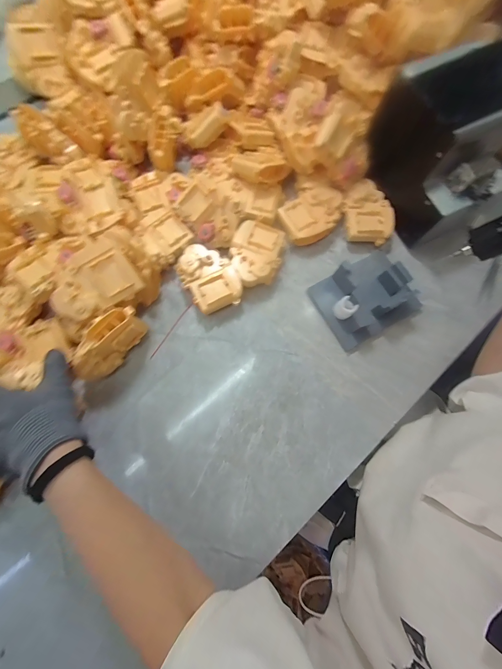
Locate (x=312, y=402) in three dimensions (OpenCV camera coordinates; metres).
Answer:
(0.085, 0.094, 0.365)

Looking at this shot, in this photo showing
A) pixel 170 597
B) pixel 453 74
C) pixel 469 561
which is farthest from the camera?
pixel 453 74

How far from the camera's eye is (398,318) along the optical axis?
0.40m

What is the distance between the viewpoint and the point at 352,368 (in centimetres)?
37.8

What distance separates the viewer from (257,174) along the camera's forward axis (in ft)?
1.25

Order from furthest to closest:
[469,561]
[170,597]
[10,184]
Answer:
[10,184] > [170,597] > [469,561]

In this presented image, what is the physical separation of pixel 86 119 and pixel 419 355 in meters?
0.61

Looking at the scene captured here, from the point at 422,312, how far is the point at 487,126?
0.751 feet

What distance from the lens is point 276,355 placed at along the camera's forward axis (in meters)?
0.38

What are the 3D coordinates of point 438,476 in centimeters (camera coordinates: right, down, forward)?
(17.4, 13.2, 24.7)

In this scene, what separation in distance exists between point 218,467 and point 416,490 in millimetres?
218

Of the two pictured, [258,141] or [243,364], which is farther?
[258,141]

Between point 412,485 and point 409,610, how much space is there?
97 mm

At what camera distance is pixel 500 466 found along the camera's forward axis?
22.1 cm

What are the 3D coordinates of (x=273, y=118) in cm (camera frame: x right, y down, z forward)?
(3.6, -34.0, 41.9)

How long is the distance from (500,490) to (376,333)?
0.725 feet

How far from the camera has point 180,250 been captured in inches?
15.22

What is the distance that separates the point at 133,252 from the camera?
33.2cm

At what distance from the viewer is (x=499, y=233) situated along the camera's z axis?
9.63 inches

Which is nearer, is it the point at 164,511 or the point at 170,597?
the point at 170,597

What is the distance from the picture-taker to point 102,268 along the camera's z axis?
1.013 feet

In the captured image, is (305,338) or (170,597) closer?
(170,597)

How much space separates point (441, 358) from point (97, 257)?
1.574 feet
